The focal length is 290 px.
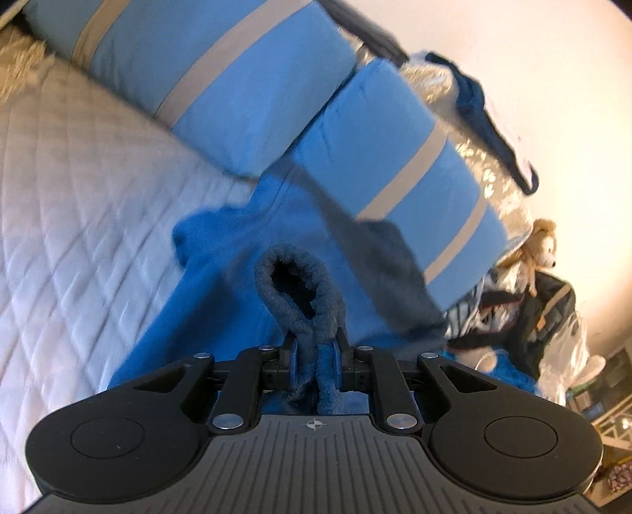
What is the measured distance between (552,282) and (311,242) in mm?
1283

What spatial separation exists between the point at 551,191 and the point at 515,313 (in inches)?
23.38

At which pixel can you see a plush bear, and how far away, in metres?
[539, 248], 0.910 metres

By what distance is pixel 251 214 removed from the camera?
9.96 inches

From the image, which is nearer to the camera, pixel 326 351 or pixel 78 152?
pixel 326 351

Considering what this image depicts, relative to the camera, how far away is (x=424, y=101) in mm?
566

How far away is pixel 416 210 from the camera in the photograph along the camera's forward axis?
0.574 meters

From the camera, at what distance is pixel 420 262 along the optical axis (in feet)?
2.096

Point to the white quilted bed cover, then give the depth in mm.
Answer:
(79,197), 233 mm

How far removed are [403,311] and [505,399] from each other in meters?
0.435

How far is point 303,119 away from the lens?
0.459 m

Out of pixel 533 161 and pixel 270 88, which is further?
pixel 533 161

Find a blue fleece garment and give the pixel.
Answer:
[221,300]

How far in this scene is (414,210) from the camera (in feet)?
1.878

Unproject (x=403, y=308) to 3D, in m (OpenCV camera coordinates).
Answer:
(0.151, 0.071, 0.482)

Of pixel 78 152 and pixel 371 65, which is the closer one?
pixel 78 152

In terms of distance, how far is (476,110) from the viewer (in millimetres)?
531

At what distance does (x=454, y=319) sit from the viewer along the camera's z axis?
76.1 cm

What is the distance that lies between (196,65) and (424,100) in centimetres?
49.3

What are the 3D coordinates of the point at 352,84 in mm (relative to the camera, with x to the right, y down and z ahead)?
(70, -330, 458)
